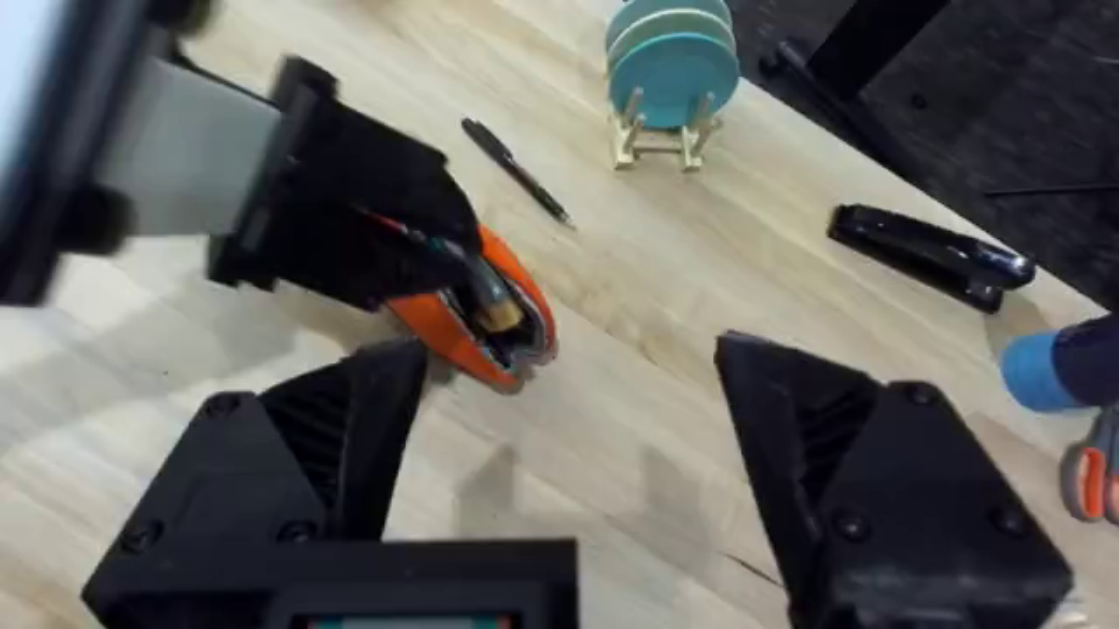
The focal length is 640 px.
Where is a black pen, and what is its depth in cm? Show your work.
Location: (516, 170)
Edges: (464, 117), (574, 227)
Span in pixels = √((574 - 464)² + (227 - 117)²) = 156 px
Physical span ≈ 14.4 cm
Distance from the camera = focal length · physical span / span in pixels = 640 · 14.4 / 156 = 59.1 cm
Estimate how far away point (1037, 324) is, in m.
0.635
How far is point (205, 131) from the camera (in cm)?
21.9
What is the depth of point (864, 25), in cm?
142.5
